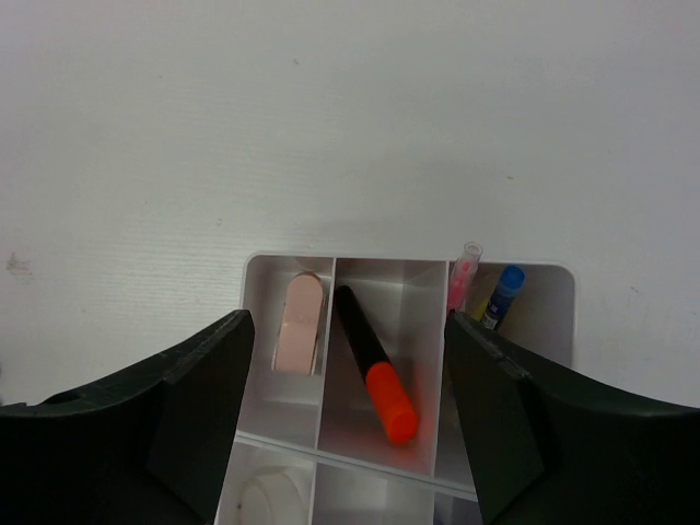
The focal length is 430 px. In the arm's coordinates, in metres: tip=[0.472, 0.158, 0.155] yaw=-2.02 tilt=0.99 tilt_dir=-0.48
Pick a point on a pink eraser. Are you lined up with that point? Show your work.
Pink eraser: pixel (295, 354)
Spot straight below the gripper: (339, 320)
Gap right in the picture: about -0.026 m
Gap up in the picture: about -0.020 m
Picture right, in the arm's axes = (cos(yaw), sin(yaw)) = (cos(-2.02), sin(-2.02)) = (-0.434, -0.901)
Picture up, in the arm's axes = (-sin(yaw), cos(yaw)) = (0.901, -0.434)
Move = gap right * picture right + gap up * picture up = -0.026 * (-0.434, -0.901) + (-0.020) * (0.901, -0.434) = (-0.007, 0.032) m
Goal = tip + move = (0.472, 0.158) + (-0.007, 0.032) = (0.465, 0.190) m
Length of the move = sqrt((-0.007)^2 + 0.032^2) = 0.033 m
Lined up (within 0.02 m)? 0.033 >= 0.02, so no
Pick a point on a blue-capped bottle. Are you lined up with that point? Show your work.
Blue-capped bottle: pixel (511, 279)
Spot straight below the gripper: (339, 320)
Gap right in the picture: about 0.072 m
Gap up in the picture: about 0.018 m
Picture right, in the arm's axes = (cos(yaw), sin(yaw)) = (cos(-2.02), sin(-2.02)) = (-0.434, -0.901)
Picture up, in the arm's axes = (-sin(yaw), cos(yaw)) = (0.901, -0.434)
Move = gap right * picture right + gap up * picture up = 0.072 * (-0.434, -0.901) + 0.018 * (0.901, -0.434) = (-0.015, -0.073) m
Goal = tip + move = (0.472, 0.158) + (-0.015, -0.073) = (0.457, 0.085) m
Length of the move = sqrt((-0.015)^2 + (-0.073)^2) = 0.075 m
Lined up (within 0.02 m)? 0.075 >= 0.02, so no
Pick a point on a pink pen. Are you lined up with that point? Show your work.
Pink pen: pixel (467, 263)
Spot straight below the gripper: (339, 320)
Gap right in the picture: about 0.052 m
Gap up in the picture: about 0.024 m
Picture right, in the arm's axes = (cos(yaw), sin(yaw)) = (cos(-2.02), sin(-2.02)) = (-0.434, -0.901)
Picture up, in the arm's axes = (-sin(yaw), cos(yaw)) = (0.901, -0.434)
Move = gap right * picture right + gap up * picture up = 0.052 * (-0.434, -0.901) + 0.024 * (0.901, -0.434) = (-0.001, -0.057) m
Goal = tip + move = (0.472, 0.158) + (-0.001, -0.057) = (0.471, 0.101) m
Length of the move = sqrt((-0.001)^2 + (-0.057)^2) = 0.057 m
Lined up (within 0.02 m)? 0.057 >= 0.02, so no
